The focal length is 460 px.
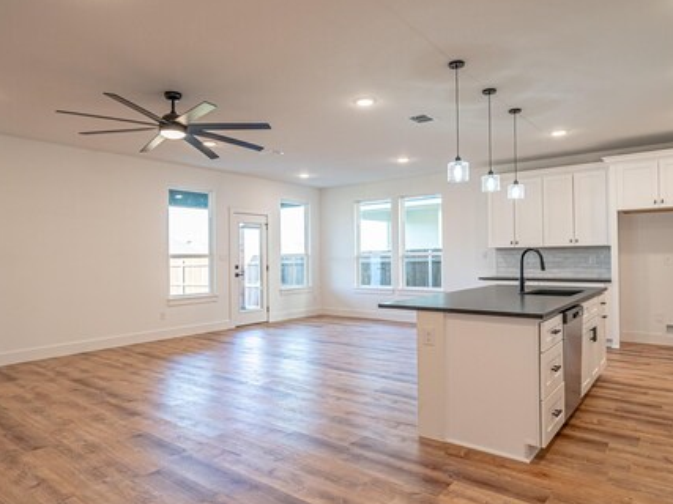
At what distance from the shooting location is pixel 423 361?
3147 millimetres

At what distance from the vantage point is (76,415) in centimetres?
362

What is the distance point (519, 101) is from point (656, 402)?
9.36 ft

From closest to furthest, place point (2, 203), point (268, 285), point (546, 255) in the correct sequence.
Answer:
point (2, 203), point (546, 255), point (268, 285)

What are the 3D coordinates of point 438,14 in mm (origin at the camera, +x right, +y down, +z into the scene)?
(613, -1420, 2741)

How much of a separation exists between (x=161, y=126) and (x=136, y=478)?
102 inches

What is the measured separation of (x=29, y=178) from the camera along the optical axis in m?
5.59

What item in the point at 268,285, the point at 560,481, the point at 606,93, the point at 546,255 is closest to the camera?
the point at 560,481

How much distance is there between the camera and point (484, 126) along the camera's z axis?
5.19m

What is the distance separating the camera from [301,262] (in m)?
9.54

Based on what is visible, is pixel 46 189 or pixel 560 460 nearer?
pixel 560 460

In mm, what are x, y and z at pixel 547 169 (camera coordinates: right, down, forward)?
(3030, -1190, 6597)

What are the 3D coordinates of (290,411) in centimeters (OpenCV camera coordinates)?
(-36, 127, 366)

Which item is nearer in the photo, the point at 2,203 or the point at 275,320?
the point at 2,203

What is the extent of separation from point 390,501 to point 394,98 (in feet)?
10.8

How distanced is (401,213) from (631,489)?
659 cm

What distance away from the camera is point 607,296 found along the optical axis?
590 cm

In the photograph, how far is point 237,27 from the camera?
9.51 ft

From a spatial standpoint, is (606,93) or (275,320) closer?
(606,93)

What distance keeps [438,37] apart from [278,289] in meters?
6.46

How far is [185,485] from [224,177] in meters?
6.00

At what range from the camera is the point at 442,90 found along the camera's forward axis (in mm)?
4006

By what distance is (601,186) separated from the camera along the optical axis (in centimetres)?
618
